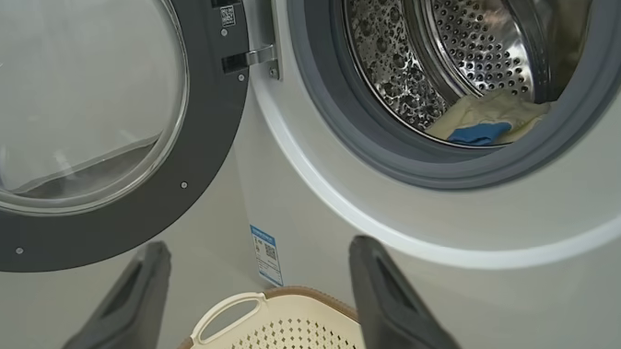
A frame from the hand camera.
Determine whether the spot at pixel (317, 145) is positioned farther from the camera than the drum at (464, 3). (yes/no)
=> no
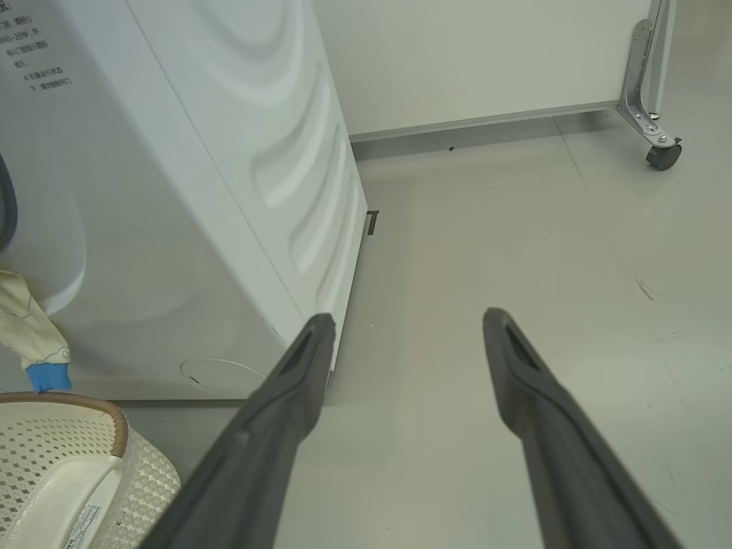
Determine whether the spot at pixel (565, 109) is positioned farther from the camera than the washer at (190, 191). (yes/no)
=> yes
